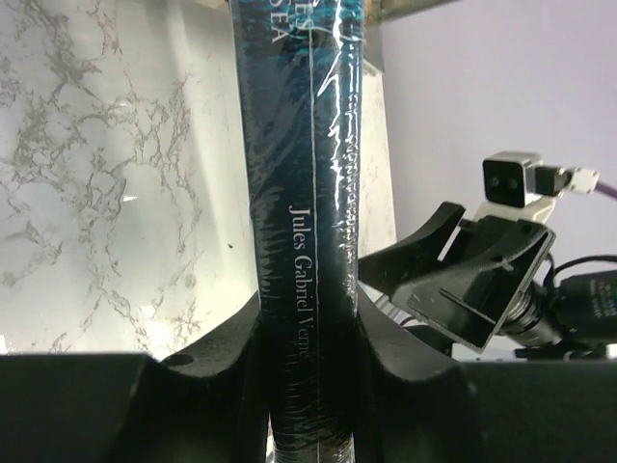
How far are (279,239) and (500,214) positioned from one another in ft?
0.934

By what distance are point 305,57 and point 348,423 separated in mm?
90

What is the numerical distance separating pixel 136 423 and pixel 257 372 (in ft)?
0.178

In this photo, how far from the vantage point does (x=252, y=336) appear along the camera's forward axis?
0.087 metres

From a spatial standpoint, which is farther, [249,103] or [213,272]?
[213,272]

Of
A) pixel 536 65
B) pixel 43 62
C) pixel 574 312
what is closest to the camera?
pixel 43 62

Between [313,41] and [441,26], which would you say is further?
[441,26]

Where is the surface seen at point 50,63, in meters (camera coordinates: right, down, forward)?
(-0.165, -0.107, 0.235)

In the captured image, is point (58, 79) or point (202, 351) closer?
point (202, 351)

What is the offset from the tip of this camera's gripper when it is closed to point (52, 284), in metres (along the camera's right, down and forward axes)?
(-0.161, 0.013, 0.083)

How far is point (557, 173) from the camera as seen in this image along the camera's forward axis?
286mm

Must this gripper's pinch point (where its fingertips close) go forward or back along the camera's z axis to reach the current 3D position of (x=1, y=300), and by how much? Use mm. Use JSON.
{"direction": "forward", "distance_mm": 60}

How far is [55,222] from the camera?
235mm

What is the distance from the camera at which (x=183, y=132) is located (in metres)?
0.327

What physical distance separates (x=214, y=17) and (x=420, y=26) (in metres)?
0.564

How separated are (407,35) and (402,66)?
61 millimetres

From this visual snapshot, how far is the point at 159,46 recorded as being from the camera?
12.09 inches

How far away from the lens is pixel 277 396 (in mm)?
100

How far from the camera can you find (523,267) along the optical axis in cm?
25.7

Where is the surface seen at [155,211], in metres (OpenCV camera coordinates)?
(-0.126, -0.017, 0.300)

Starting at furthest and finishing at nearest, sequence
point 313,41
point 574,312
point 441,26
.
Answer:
1. point 441,26
2. point 574,312
3. point 313,41

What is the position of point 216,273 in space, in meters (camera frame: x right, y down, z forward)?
(-0.092, 0.038, 0.358)

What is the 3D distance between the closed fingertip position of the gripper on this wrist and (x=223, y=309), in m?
0.236

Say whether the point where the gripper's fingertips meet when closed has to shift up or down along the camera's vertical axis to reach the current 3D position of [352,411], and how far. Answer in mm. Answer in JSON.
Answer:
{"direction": "down", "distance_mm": 26}

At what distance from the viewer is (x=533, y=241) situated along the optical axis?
10.00 inches

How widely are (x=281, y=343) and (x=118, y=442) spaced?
6.1cm

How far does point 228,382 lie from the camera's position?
0.058m
